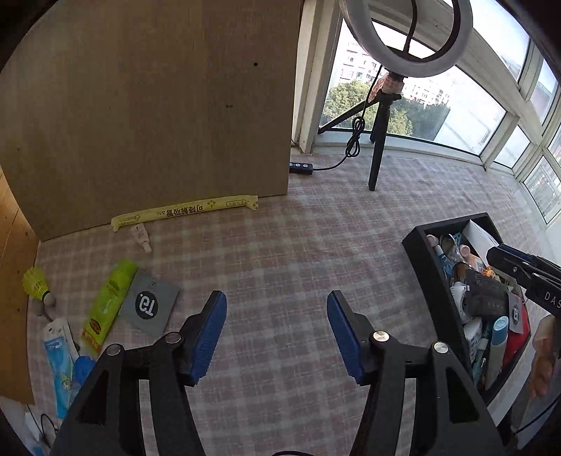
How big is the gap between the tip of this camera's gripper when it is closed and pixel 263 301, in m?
0.137

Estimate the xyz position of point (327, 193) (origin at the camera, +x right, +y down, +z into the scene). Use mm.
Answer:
(88, -76, 364)

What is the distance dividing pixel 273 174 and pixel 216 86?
0.516 feet

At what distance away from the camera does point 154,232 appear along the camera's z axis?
29.5 cm

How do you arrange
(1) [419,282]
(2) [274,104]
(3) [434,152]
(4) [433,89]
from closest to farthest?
(2) [274,104], (1) [419,282], (4) [433,89], (3) [434,152]

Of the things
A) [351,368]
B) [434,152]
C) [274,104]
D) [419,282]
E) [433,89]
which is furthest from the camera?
[434,152]

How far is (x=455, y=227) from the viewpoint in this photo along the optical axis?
317 mm

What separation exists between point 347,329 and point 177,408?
0.069 m

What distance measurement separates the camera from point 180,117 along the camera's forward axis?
218mm

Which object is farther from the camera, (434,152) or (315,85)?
(434,152)

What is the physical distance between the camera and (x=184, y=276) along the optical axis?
0.870 feet

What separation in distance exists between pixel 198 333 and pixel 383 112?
1.291ft

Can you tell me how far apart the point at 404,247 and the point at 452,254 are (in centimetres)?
10.0

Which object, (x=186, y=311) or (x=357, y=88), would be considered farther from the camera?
(x=357, y=88)

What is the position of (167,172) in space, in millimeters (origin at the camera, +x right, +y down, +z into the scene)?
(-155, -92, 268)

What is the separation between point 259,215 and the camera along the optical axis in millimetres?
326

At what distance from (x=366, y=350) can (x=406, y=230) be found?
13.54 inches

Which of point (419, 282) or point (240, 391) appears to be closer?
point (240, 391)

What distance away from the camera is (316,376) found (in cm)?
21.4

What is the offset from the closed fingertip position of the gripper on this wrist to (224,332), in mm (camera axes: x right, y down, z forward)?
(-62, 79, 104)

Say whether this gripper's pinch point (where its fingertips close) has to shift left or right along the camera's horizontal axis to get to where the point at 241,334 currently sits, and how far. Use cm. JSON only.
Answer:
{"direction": "left", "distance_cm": 4.2}

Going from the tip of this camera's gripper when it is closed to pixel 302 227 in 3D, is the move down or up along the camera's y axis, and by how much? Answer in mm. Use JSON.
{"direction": "up", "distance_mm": 49}

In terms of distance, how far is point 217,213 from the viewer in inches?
12.68

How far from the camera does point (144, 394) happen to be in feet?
0.574

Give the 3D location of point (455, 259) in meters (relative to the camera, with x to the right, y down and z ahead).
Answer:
(0.309, 0.038, 0.277)

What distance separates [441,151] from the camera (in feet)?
1.678

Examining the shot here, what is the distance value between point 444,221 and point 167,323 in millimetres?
464
